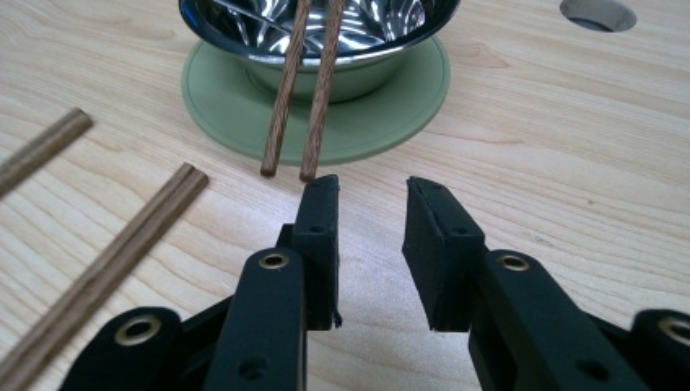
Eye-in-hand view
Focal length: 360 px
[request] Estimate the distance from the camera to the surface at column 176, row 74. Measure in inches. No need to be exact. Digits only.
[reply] 9
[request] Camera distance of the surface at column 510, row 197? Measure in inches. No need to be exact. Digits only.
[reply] 6
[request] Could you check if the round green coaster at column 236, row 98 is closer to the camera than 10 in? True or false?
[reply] true
